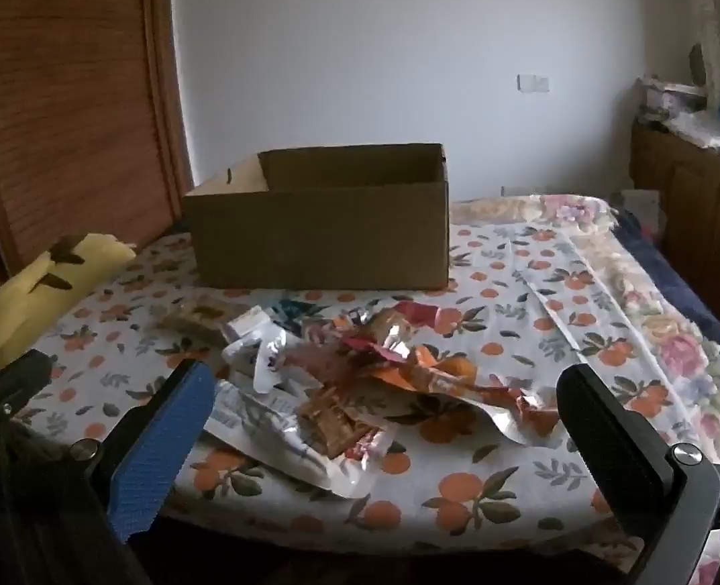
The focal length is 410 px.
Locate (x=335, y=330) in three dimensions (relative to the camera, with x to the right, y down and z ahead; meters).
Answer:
(-0.023, 0.036, 0.386)

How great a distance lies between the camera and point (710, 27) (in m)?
1.096

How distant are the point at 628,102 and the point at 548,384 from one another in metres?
2.214

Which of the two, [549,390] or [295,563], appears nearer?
[549,390]

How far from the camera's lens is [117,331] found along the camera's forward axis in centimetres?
43.1

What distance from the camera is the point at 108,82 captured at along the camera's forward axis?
2.955 ft

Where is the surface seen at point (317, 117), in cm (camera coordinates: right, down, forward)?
(-24.1, -93.2, 207.3)

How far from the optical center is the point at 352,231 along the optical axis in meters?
0.440

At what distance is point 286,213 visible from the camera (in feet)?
1.444

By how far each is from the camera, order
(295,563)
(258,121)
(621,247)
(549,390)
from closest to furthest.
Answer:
1. (549,390)
2. (295,563)
3. (621,247)
4. (258,121)

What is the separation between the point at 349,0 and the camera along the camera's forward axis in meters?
1.719

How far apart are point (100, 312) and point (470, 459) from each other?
1.554 feet

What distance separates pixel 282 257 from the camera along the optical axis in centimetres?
47.1

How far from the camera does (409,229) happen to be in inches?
16.91

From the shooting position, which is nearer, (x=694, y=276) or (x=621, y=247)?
(x=621, y=247)

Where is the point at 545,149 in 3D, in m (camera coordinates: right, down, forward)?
(1.000, -0.752, 1.964)

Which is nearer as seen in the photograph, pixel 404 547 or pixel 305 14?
pixel 404 547

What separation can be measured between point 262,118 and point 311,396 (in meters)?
2.138

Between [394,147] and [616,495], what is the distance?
604 millimetres

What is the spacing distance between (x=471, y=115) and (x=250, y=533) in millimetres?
2117

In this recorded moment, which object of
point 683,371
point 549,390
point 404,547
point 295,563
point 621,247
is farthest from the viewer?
point 621,247

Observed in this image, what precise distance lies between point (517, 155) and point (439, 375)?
2.031 m

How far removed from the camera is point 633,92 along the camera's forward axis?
5.539 feet
